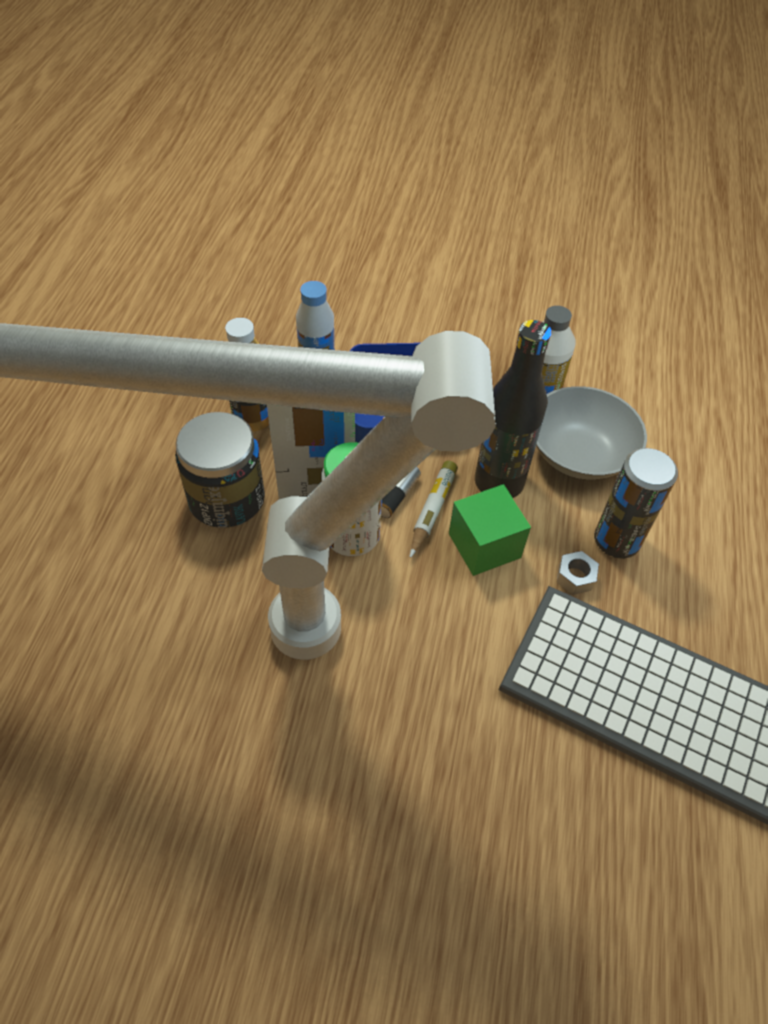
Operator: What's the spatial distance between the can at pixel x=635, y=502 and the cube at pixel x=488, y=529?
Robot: around 0.149 m
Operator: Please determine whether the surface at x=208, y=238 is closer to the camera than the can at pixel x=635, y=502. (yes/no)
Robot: no
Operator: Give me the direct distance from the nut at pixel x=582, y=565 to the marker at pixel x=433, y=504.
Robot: around 0.176 m
